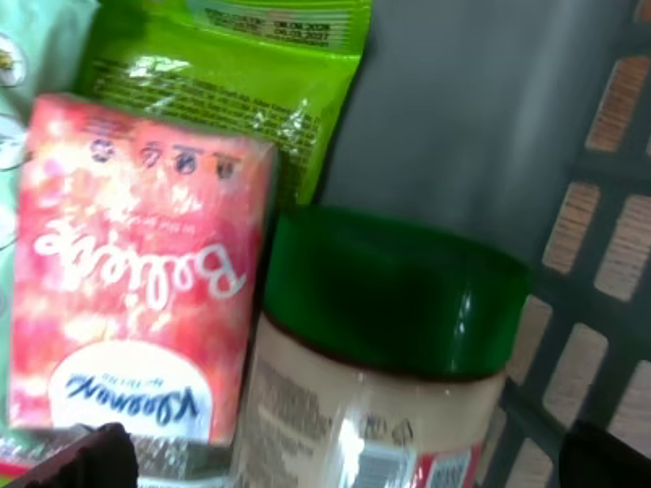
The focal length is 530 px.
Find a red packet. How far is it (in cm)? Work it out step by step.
Pixel: (143, 190)
Edges: (17, 258), (251, 292)
Size in pixels = √((251 - 17)² + (292 - 258)²) = 236 px
True size ≈ 5.3 cm
Distance = focal length × true size / size in pixels = 530 × 5.3 / 236 = 11.9 cm
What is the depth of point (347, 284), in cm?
11.0
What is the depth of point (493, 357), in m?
0.12
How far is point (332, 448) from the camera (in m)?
0.12
